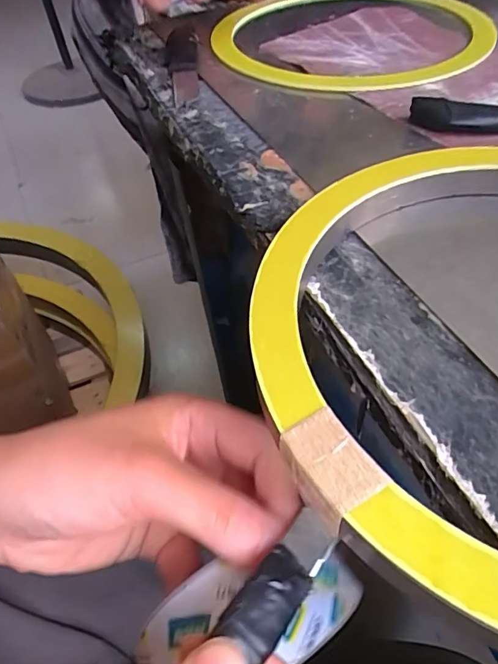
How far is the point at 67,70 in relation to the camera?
1883 mm

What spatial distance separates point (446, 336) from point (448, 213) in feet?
0.306

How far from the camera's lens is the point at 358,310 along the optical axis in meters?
0.208

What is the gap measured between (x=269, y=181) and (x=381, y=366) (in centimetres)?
13.4

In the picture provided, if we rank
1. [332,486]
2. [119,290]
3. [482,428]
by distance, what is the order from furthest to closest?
[119,290] → [482,428] → [332,486]

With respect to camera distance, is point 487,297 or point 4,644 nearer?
point 487,297

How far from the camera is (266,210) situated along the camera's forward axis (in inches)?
10.02

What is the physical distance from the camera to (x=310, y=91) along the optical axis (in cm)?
33.9

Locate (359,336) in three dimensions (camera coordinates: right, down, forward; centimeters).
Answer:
(4.5, 0.2, 19.9)

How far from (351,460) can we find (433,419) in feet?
0.152

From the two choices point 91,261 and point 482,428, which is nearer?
point 482,428

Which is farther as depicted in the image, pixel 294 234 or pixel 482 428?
pixel 294 234

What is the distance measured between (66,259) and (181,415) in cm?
92.8

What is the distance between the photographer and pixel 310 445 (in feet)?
0.480

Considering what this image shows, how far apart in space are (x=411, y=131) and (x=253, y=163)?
10.2 cm

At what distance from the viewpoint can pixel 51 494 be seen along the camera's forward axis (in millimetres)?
166

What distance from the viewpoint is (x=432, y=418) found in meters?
0.172

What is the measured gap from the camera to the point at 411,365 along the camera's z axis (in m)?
0.187

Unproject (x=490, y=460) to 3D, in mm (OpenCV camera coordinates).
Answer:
(81, 43, 159)

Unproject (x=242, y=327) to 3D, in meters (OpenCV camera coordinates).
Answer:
(-0.007, -0.005, 0.596)

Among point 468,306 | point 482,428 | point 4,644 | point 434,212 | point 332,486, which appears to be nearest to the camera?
point 332,486

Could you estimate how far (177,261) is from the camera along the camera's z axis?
751 mm

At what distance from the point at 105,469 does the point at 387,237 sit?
0.179m
